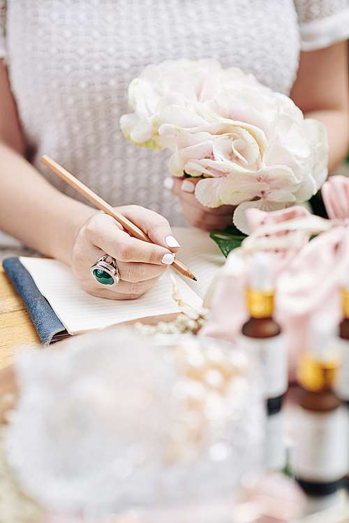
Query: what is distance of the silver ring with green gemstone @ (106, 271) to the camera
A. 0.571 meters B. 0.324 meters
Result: A. 0.571 meters
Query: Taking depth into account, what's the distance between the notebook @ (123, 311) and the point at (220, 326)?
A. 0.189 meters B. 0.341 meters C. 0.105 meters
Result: A. 0.189 meters
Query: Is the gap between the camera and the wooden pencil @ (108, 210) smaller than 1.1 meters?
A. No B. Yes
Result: B. Yes
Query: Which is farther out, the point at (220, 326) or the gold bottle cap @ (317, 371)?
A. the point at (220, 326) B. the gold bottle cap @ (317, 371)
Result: A. the point at (220, 326)
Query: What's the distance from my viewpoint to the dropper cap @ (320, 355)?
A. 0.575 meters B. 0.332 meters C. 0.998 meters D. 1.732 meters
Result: B. 0.332 meters
